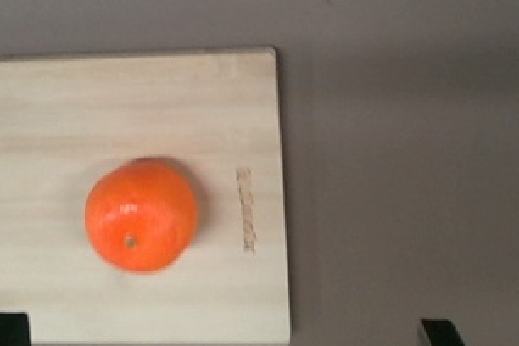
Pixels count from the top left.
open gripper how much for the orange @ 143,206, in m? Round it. 0.08 m.
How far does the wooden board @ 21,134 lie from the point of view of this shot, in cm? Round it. 47 cm.
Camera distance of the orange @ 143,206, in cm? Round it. 43 cm.
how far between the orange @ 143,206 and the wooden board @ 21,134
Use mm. 115 mm.
